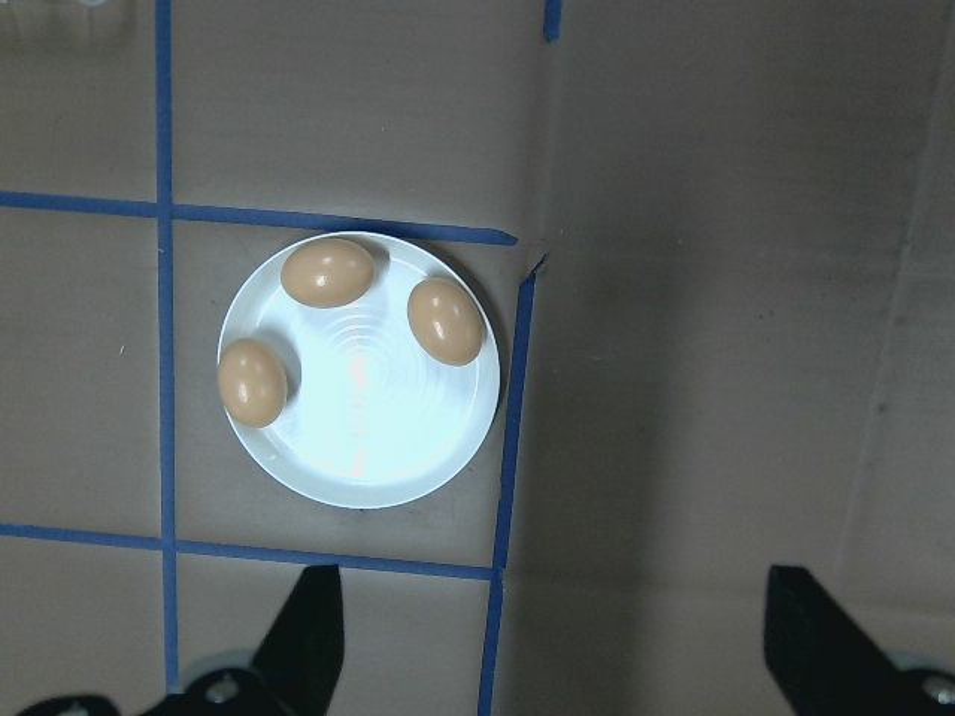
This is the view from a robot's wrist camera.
d(the white plate near (379, 424), the brown egg near (326, 272)) = 11.1 centimeters.
width of the brown egg near (326, 272) in scene = 5.5 centimeters.
